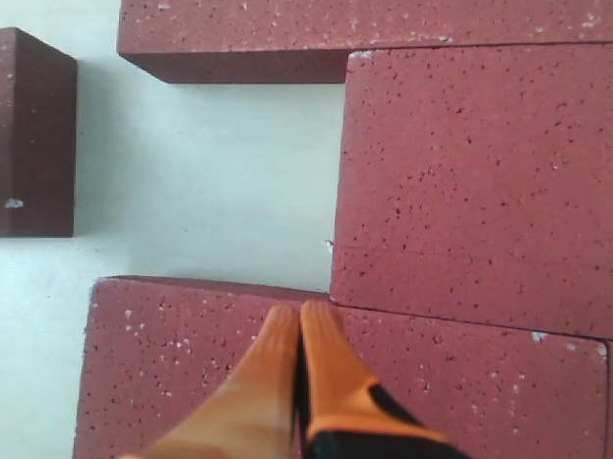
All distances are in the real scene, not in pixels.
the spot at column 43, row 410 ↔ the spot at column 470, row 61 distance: 32 centimetres
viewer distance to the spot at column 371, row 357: 21 centimetres
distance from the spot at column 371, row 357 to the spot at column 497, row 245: 7 centimetres
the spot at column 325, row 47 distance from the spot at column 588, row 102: 12 centimetres
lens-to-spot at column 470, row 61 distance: 21 centimetres
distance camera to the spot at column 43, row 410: 32 centimetres
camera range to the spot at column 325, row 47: 23 centimetres
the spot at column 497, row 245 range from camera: 21 centimetres
